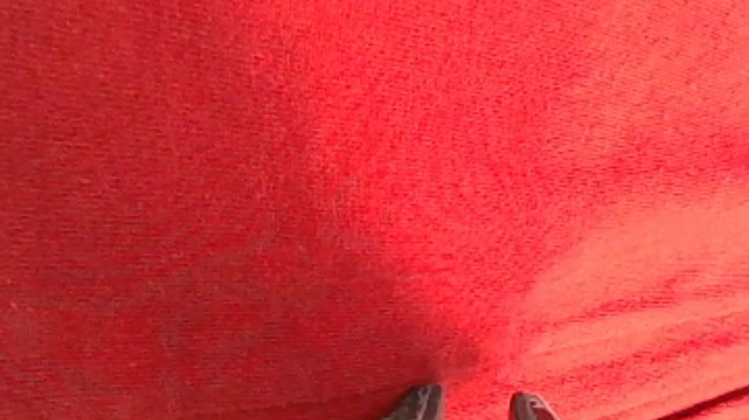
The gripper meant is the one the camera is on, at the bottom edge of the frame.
What's the approach distance from the fingertips to the red cloth seen at x=695, y=123?
Options: 16 centimetres | 4 centimetres | 2 centimetres | 8 centimetres
4 centimetres
What side-to-side motion aligns the claw with the red cloth seen at x=695, y=123?
Options: 4 centimetres left | 4 centimetres right
4 centimetres right
